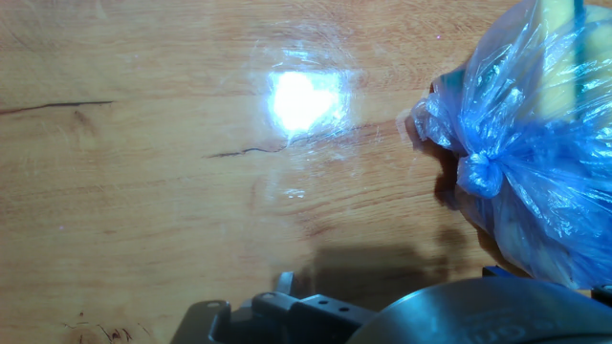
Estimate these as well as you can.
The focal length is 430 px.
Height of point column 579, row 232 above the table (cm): 12.9
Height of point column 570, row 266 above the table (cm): 9.7
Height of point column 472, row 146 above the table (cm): 9.1
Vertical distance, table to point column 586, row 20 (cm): 10.9
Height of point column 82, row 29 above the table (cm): 0.0
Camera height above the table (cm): 42.8
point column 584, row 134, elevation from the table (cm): 13.5
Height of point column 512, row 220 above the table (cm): 7.7
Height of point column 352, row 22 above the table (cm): 0.0
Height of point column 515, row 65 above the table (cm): 9.3
